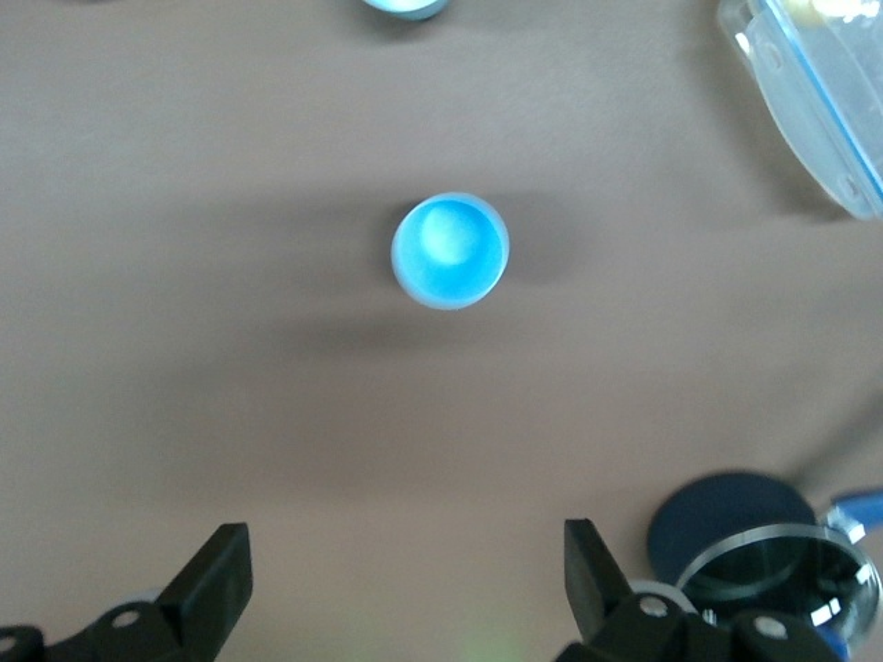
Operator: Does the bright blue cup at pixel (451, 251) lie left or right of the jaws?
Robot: right
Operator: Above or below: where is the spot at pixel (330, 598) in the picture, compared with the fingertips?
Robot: below
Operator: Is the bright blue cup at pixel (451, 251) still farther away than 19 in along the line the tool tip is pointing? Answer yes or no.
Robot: no
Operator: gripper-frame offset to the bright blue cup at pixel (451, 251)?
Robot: right 0.7 in / up 3.7 in / forward 10.3 in
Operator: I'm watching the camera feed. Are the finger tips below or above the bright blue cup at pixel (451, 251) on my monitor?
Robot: below
